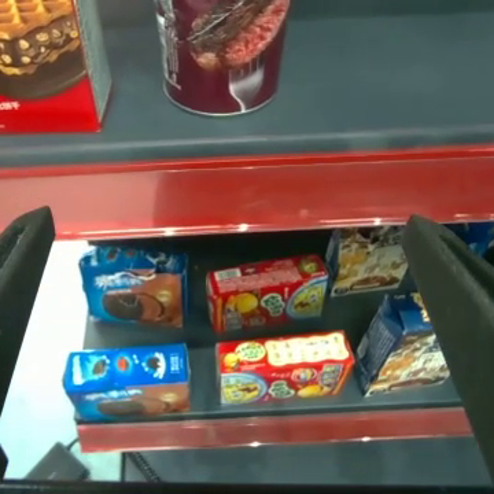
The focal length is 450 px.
<question>How long is the orange box at (284, 368), measured along its longest visible side? A rough figure will do.</question>
<answer>Roughly 14cm</answer>
<question>Which is the closer of the two, the grey shelf board at (404, 80) or the orange box at (284, 368)?</question>
<answer>The grey shelf board</answer>
